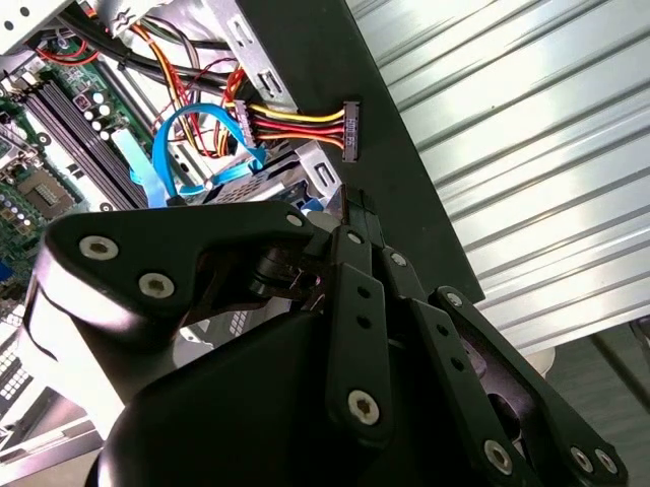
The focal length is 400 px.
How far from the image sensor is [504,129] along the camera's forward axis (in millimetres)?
342

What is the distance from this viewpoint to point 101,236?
0.075 m

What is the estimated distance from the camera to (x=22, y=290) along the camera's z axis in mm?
419

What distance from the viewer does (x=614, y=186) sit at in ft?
1.197

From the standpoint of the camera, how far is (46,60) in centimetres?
30.4

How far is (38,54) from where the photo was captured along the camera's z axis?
11.73 inches

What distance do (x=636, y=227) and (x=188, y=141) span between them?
0.425 m

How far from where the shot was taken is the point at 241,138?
9.21 inches

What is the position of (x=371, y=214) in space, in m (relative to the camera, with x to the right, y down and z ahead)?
(0.018, -0.010, 0.150)

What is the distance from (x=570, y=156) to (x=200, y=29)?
0.328 meters

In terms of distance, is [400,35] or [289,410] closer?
[289,410]

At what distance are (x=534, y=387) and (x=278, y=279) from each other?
7.1 centimetres

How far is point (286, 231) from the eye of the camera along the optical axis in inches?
4.26

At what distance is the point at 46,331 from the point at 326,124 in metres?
0.123

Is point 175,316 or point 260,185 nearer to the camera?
point 175,316

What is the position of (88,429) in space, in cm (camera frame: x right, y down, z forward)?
(-17.1, 13.7, 29.0)

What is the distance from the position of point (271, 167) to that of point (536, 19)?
0.231 meters

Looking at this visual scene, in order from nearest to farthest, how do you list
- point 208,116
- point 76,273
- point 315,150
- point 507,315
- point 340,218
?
point 76,273
point 340,218
point 315,150
point 208,116
point 507,315

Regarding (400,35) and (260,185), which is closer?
(260,185)

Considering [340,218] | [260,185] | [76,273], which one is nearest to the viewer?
[76,273]

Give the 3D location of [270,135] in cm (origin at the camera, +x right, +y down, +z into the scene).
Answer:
(-2.3, -4.6, 17.5)

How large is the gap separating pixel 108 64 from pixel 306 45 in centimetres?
23.6

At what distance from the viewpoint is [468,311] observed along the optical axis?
4.70 inches
